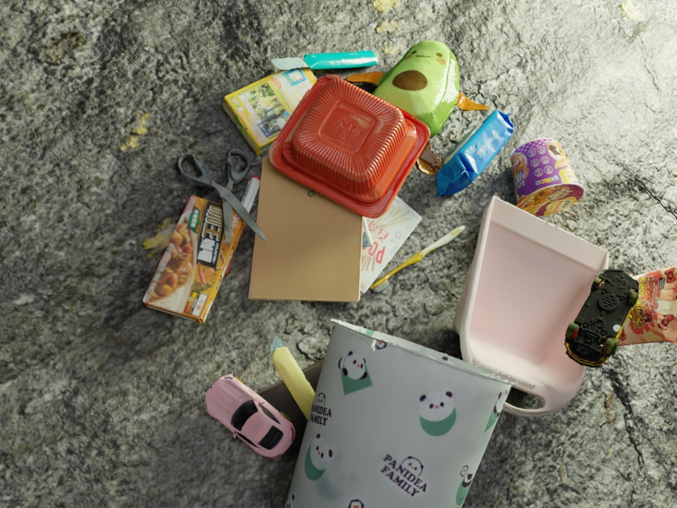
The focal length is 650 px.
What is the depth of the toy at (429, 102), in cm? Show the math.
Edges: (354, 74), (434, 174)
Physical size ~ 19.6 cm
Apparent size = sqrt((434 - 354)**2 + (174 - 74)**2) = 128 px
Distance = focal length * physical size / apparent size = 650 * 19.6 / 128 = 99.5 cm
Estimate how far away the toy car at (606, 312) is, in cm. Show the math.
Edges: (627, 274), (578, 363)
Physical size ~ 14.6 cm
Apparent size = sqrt((627 - 578)**2 + (363 - 274)**2) = 102 px
Distance = focal length * physical size / apparent size = 650 * 14.6 / 102 = 93.0 cm
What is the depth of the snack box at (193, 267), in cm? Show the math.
Edges: (220, 204), (172, 314)
Physical size ~ 15.2 cm
Apparent size = sqrt((220 - 172)**2 + (314 - 204)**2) = 120 px
Distance = focal length * physical size / apparent size = 650 * 15.2 / 120 = 82.3 cm
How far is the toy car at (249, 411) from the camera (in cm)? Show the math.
Edges: (210, 385), (287, 450)
Physical size ~ 12.3 cm
Apparent size = sqrt((287 - 210)**2 + (450 - 385)**2) = 101 px
Distance = focal length * physical size / apparent size = 650 * 12.3 / 101 = 79.2 cm
